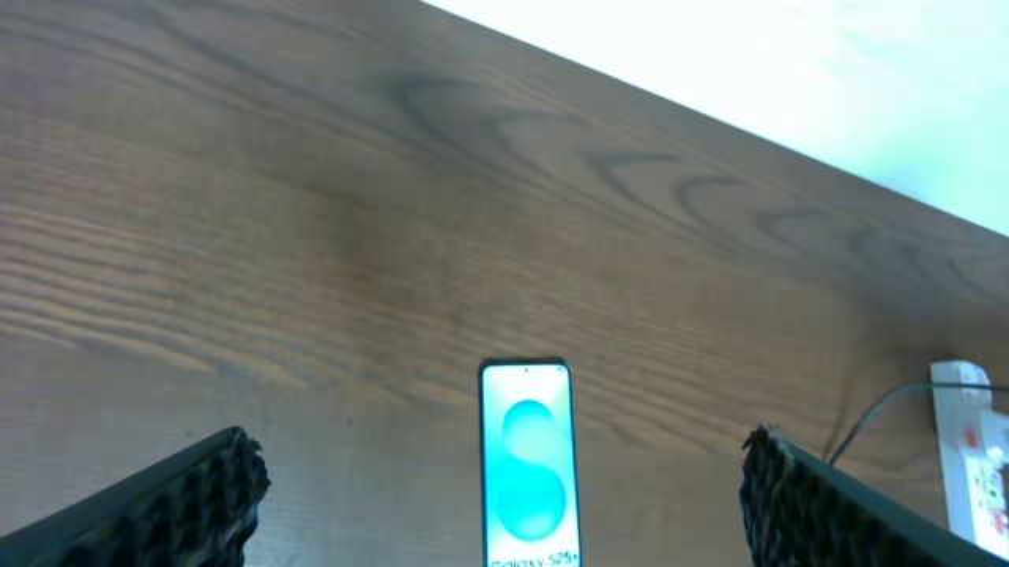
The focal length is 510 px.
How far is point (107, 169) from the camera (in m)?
0.342
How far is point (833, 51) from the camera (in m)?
0.449
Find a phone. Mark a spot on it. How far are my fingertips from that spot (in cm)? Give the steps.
Where the fingertips would meet: pixel (503, 465), depth ≈ 9.5 cm
Phone: pixel (527, 408), depth ≈ 39.3 cm
Ahead = object depth − fingertip depth = 39.3 − 9.5 = 29.8 cm
Right of the fingertips ≈ 1.5 cm
Down from the fingertips ≈ 6.2 cm
Straight-line distance = √(ahead² + right² + down²) = √(29.8² + 1.5² + 6.2²) = 30.5 cm
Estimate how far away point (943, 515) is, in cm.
53.0
